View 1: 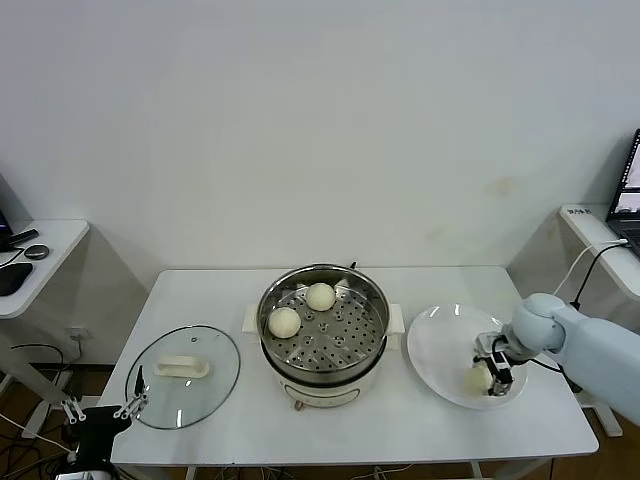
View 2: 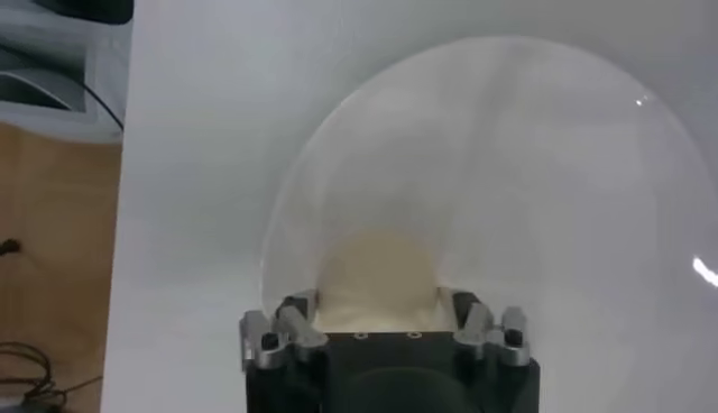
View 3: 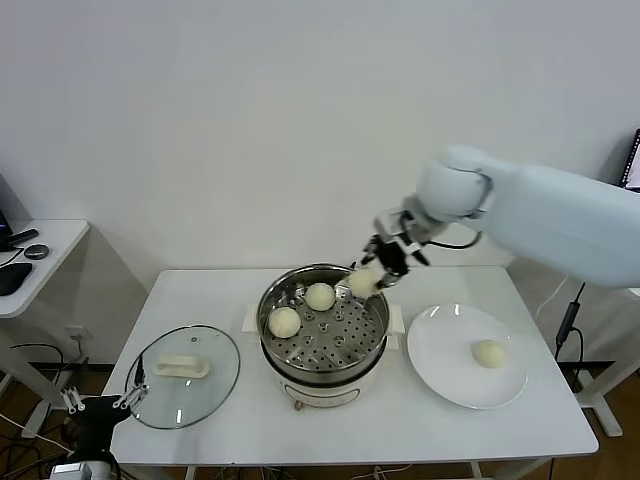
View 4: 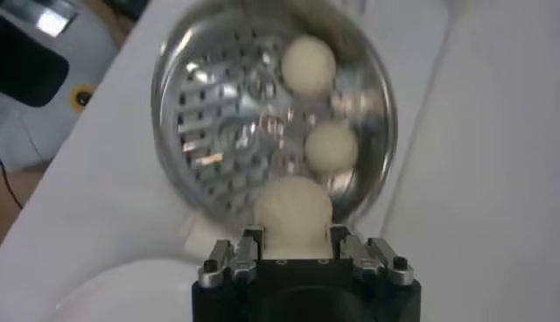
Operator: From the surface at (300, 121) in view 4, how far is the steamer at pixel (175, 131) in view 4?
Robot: approx. 16.4 cm
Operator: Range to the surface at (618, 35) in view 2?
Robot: approx. 25.5 cm
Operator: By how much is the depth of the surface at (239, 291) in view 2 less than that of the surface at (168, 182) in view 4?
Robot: 23.9 cm
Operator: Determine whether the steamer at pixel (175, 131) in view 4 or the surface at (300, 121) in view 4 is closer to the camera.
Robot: the steamer at pixel (175, 131) in view 4
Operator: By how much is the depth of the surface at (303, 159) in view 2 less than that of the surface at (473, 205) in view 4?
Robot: 35.7 cm
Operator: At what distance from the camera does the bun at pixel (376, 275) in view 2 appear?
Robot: approx. 24.0 cm
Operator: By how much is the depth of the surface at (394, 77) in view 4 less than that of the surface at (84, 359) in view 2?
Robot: 27.5 cm
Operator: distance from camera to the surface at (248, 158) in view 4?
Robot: approx. 37.9 cm
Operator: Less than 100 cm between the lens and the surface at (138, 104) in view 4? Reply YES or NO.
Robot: YES
